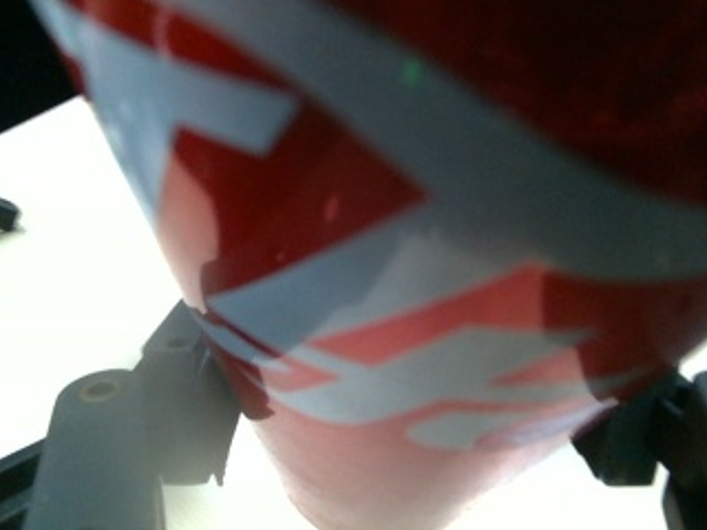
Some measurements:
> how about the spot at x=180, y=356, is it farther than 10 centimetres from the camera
no
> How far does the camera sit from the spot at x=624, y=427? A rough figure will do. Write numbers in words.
eight centimetres
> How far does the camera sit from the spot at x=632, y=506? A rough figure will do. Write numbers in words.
nineteen centimetres
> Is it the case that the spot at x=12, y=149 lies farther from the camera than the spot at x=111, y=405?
yes
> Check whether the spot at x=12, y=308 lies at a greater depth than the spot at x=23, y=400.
yes
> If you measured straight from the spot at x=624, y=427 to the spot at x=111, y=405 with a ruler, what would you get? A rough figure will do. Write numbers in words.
eight centimetres
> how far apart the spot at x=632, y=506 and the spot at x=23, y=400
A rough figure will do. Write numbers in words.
thirty centimetres
